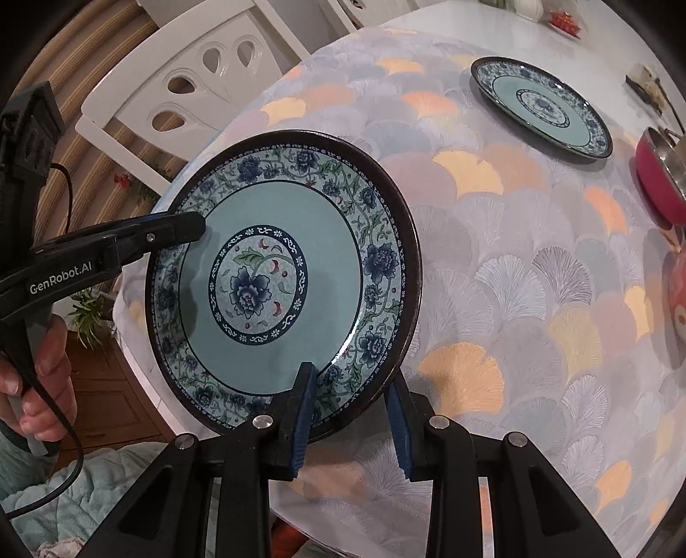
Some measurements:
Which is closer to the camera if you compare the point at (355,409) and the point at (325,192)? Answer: Checking the point at (355,409) against the point at (325,192), the one with less depth is the point at (355,409).
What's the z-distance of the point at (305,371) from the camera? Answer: The camera's distance to the point at (305,371) comes out to 11.6 centimetres.
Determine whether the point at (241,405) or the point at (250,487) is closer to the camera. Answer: In the comparison between the point at (241,405) and the point at (250,487), the closer to the camera is the point at (250,487).
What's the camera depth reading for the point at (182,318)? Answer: The distance from the camera to the point at (182,318) is 15.3 centimetres.
